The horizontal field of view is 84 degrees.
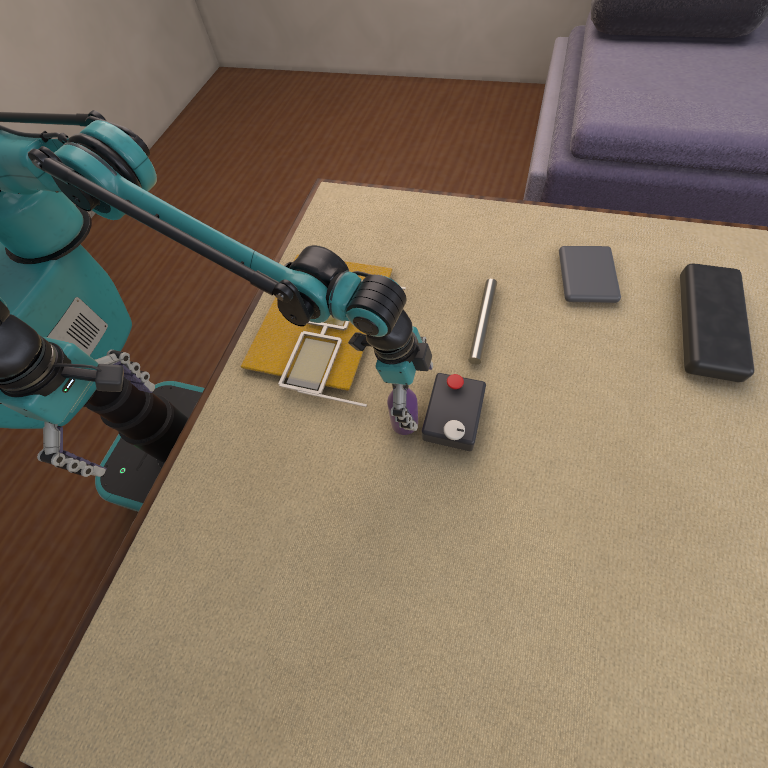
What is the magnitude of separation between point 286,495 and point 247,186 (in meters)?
2.276

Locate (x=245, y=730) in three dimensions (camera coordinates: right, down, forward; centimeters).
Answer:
(-22.7, 56.7, 70.0)

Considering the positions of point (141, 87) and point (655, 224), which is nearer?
point (655, 224)

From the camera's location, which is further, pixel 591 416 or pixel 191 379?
pixel 191 379

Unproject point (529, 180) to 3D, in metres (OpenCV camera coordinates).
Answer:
(0.676, -0.946, 1.990)

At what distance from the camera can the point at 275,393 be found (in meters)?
1.004

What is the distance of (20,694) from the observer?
1.387 meters

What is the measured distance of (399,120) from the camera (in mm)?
2753

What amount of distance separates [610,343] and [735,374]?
0.789ft

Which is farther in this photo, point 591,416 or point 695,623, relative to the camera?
point 591,416

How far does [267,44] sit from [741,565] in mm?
3888

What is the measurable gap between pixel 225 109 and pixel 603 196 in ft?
8.509

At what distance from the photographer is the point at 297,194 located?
2484mm

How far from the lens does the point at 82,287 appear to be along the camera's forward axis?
900mm

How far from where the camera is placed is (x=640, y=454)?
86.1 cm

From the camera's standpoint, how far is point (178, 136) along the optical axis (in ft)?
9.469

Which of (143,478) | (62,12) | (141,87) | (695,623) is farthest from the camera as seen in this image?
(141,87)

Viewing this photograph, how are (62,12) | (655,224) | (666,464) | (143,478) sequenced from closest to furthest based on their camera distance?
(666,464) → (655,224) → (143,478) → (62,12)

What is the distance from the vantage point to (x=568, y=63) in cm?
227.3

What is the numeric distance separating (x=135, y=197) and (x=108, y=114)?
269.0 cm

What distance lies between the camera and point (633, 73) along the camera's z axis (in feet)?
6.255

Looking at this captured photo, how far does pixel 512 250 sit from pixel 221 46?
10.910 ft

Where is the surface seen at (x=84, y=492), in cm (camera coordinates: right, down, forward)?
(-119.3, 43.2, 170.6)
